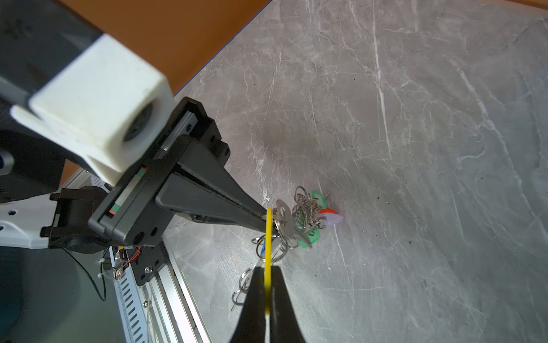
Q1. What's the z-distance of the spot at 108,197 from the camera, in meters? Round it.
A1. 0.12

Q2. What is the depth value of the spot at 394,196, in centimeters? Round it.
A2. 28

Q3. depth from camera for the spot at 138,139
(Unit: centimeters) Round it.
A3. 8

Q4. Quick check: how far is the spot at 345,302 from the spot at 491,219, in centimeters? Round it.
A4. 20

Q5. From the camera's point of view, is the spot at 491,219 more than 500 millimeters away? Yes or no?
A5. no

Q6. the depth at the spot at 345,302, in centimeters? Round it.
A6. 25

